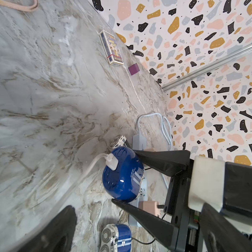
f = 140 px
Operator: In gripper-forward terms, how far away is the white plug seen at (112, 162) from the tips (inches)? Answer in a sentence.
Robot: Only counting the approach direction, the white plug seen at (112, 162) is forward of the fingertip plane by 2.2 in.
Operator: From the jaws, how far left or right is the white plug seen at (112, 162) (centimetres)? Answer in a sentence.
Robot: With respect to the gripper tips, the lateral displacement of the white plug seen at (112, 162) is 2.7 cm left.
